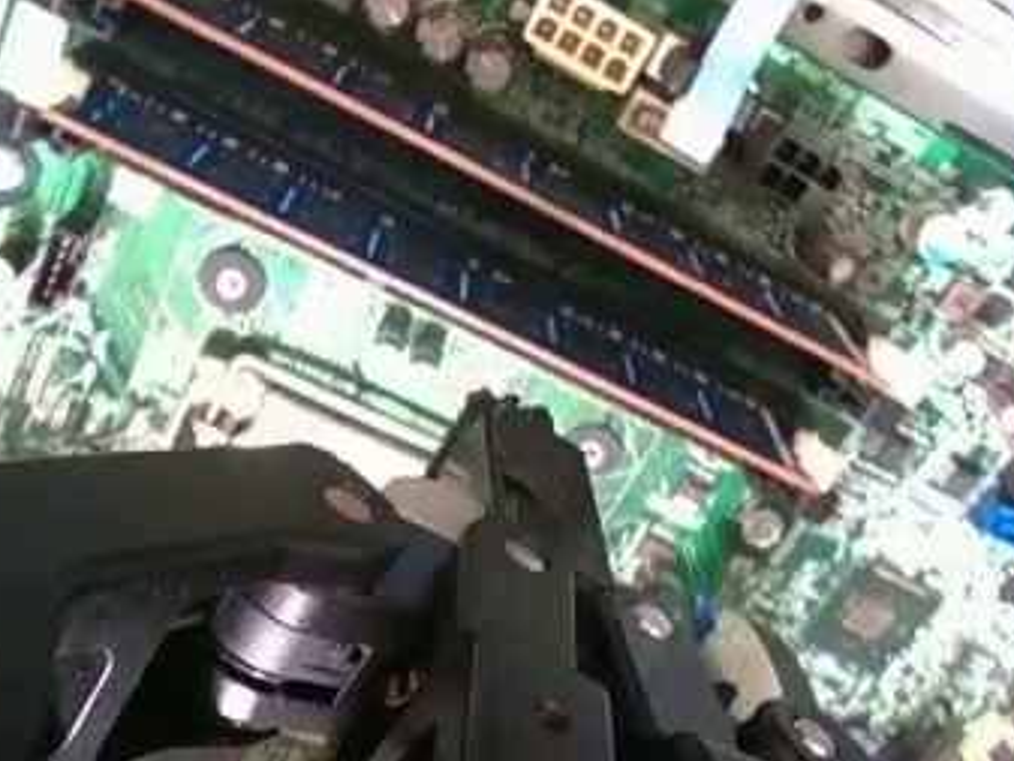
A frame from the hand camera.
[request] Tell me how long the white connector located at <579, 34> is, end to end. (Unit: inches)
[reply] ~0.7 in
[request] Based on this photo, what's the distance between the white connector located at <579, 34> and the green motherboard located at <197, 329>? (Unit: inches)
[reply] ~3.4 in
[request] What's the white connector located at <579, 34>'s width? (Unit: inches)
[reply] ~0.5 in
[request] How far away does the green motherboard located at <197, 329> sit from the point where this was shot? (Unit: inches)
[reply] ~8.7 in
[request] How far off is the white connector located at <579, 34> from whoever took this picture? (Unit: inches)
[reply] ~7.2 in
